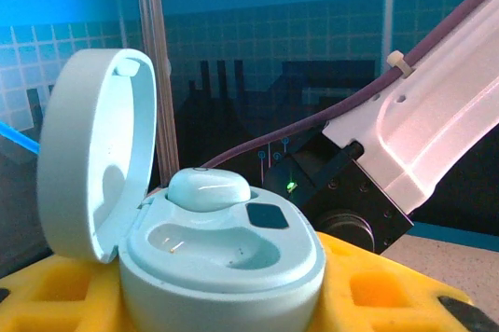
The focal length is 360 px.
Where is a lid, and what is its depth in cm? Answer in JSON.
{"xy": [76, 149], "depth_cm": 5.3}
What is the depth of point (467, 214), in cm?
62.3
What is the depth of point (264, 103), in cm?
76.8
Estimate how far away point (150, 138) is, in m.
0.102
